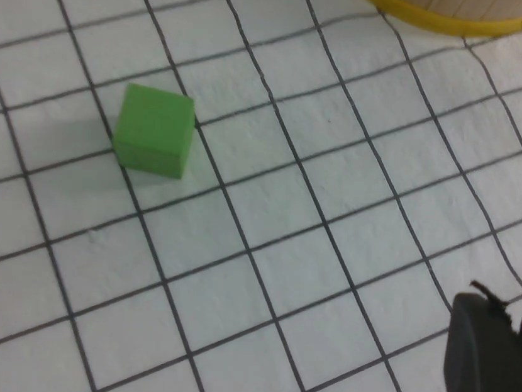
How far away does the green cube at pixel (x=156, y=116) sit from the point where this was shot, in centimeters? 28.8 centimeters
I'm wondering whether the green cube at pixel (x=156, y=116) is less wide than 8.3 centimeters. Yes
